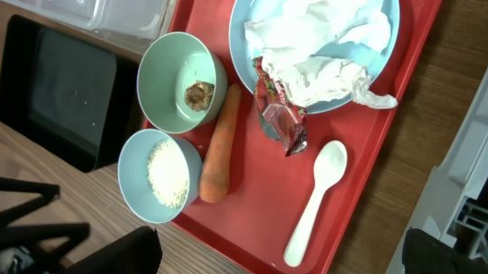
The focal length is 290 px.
Does the hand's line of travel pass the red wrapper at a distance of 1.8 cm or less? -> No.
How far ahead of the fingertips is the red wrapper, measured along the gripper's pointing direction? Round it. Tell me briefly. -> About 21 cm.
What's the hand-relative offset to the white tissue located at <332, 14>? Round it. Tell me briefly. -> Head 5 cm right, 6 cm up and 23 cm forward.
